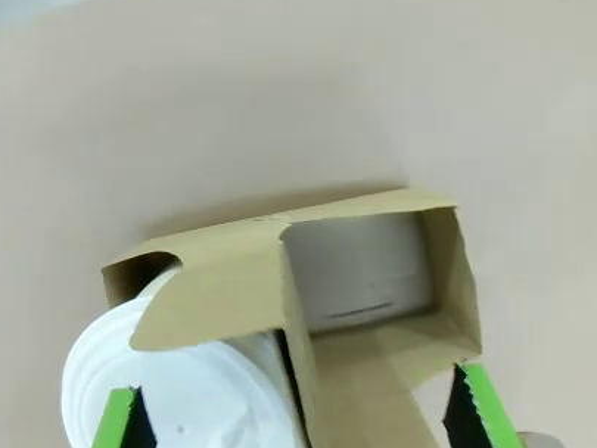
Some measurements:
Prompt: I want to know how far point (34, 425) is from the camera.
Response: Its depth is about 34.9 cm.

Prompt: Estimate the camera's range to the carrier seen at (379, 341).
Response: It's 32.4 cm away.

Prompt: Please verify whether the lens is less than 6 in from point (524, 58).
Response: no

